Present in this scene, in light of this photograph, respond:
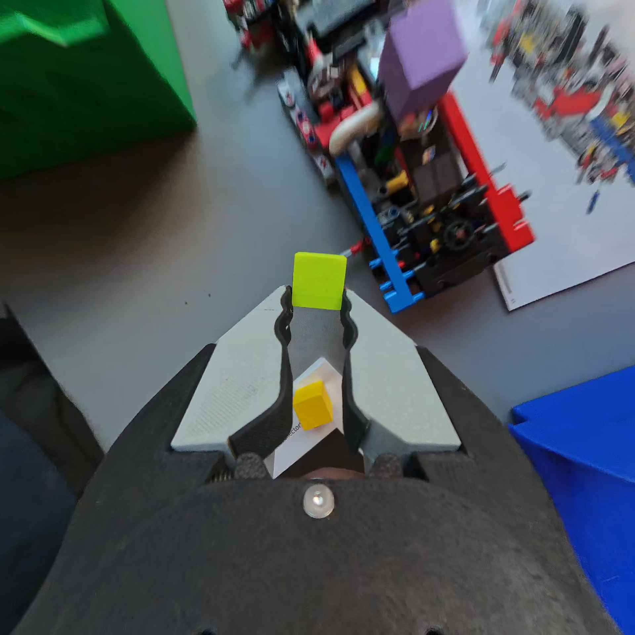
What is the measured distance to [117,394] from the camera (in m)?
0.237

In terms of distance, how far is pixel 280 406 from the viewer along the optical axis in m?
0.072

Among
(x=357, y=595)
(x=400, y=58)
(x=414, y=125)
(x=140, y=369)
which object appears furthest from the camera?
(x=140, y=369)

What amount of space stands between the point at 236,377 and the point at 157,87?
0.183 m

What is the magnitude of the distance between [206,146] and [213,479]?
9.21 inches

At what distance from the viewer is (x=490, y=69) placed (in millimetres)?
187

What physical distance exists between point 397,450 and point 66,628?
6.1 centimetres

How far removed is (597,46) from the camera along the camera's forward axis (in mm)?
182

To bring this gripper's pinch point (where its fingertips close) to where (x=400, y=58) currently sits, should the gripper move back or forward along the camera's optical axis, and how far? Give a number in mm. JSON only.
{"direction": "back", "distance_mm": 44}

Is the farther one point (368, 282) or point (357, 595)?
point (368, 282)

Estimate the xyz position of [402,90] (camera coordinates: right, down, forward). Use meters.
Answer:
(0.038, -0.101, 0.118)

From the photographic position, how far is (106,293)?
226 millimetres

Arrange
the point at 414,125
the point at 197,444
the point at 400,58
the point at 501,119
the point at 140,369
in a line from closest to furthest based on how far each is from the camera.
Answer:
the point at 197,444 → the point at 400,58 → the point at 414,125 → the point at 501,119 → the point at 140,369

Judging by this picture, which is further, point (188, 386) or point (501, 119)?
point (501, 119)

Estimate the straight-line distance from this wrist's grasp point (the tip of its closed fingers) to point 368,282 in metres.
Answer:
0.078

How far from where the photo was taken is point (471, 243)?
0.535 feet

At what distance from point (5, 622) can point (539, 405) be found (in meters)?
0.392

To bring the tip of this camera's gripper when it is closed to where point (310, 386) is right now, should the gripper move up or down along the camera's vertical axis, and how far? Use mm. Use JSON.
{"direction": "down", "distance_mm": 72}

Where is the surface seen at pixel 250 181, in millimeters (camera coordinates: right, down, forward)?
(-53, -107, 210)

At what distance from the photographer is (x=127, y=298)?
0.226m

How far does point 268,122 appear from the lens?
20.3 centimetres

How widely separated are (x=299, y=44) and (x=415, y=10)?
0.077 meters

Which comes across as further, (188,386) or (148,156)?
(148,156)

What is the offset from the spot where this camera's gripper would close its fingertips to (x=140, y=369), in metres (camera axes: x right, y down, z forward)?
(-0.155, 0.060, 0.081)

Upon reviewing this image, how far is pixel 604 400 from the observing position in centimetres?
18.7

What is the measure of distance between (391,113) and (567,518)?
277 mm

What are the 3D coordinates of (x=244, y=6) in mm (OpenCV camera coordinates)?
(-47, -201, 172)
